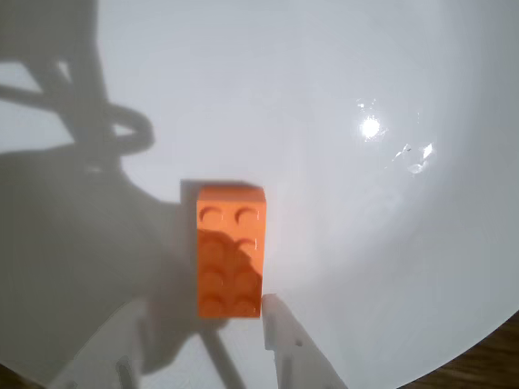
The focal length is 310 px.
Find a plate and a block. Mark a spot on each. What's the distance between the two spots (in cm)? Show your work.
Plate: at (339, 62), depth ≈ 8.2 cm
Block: at (231, 251), depth ≈ 8.5 cm
Gap in the image plane ≈ 5.7 cm
Depth gap = 8.5 − 8.2 = 0.3 cm
Total distance = √(gap in the image plane² + depth gap²) = √(5.7² + 0.3²) = 5.7 cm
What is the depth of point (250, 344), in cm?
9.9
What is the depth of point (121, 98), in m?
0.084
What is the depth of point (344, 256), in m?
0.095
